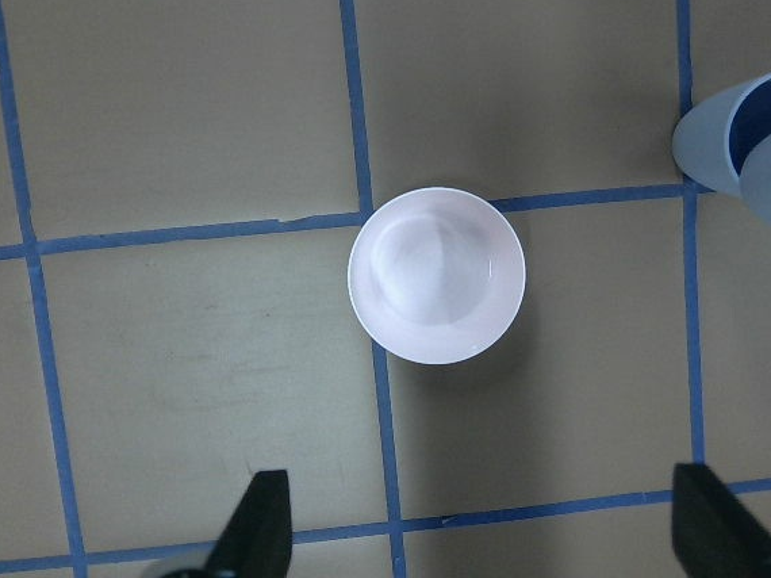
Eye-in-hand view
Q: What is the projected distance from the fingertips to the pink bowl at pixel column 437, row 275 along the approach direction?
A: 305 mm
